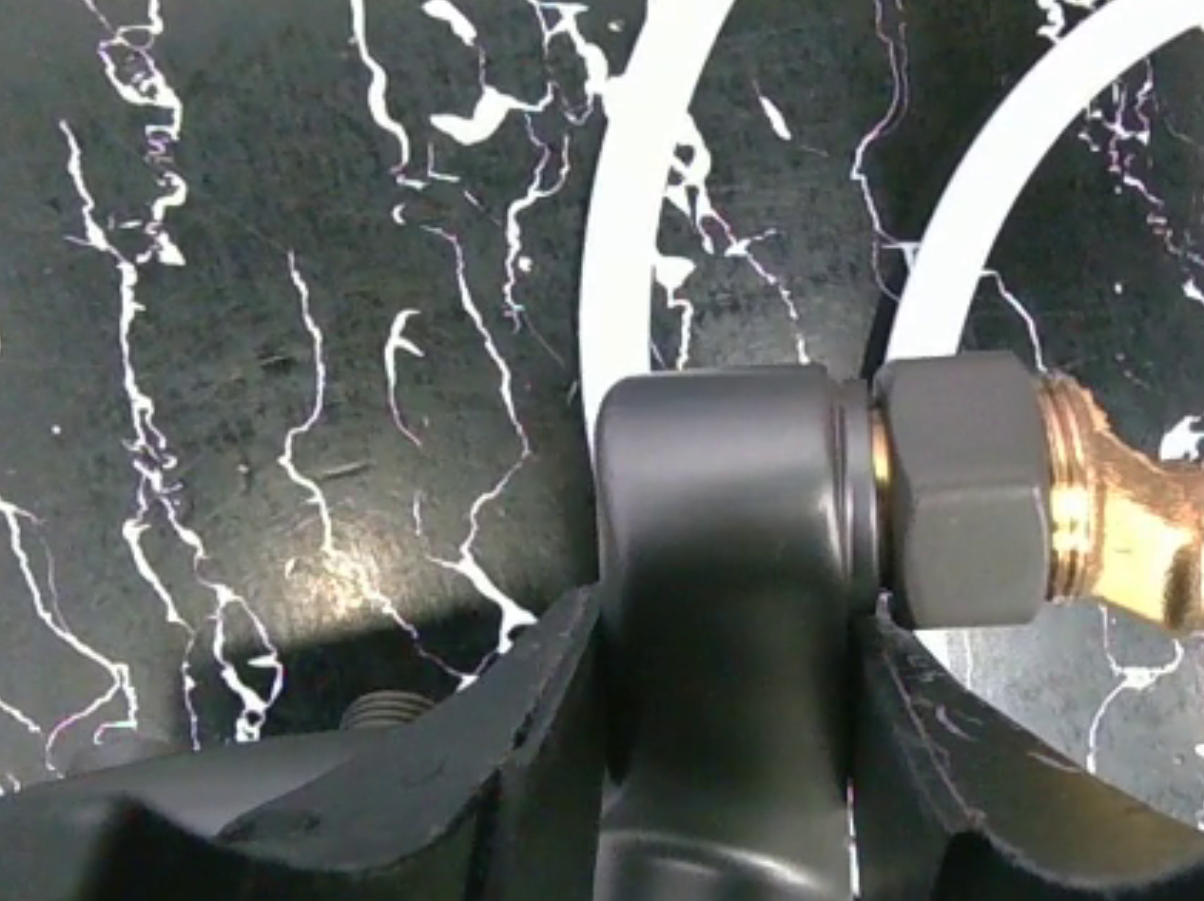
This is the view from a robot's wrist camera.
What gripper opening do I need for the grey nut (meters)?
about 0.015 m
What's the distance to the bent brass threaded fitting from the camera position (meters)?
about 0.114 m
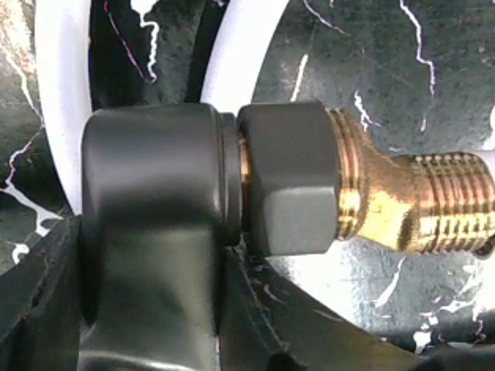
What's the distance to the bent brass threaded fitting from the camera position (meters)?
about 0.114 m
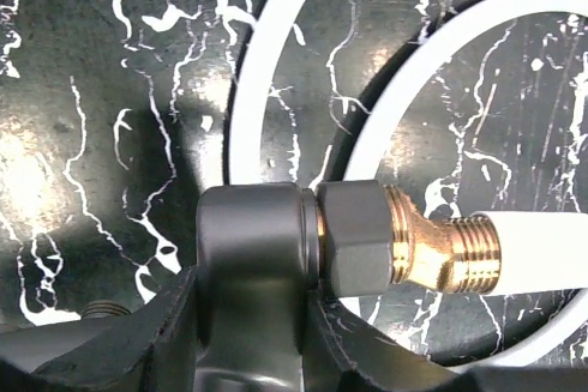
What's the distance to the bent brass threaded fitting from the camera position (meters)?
about 0.114 m
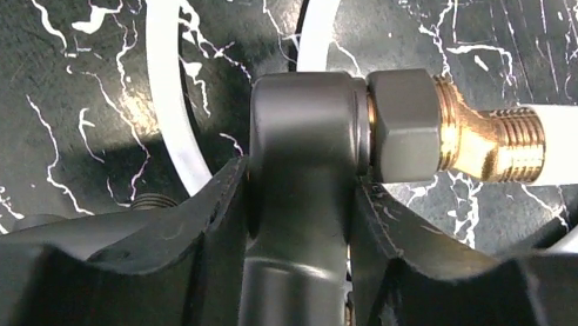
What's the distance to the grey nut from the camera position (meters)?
about 0.106 m
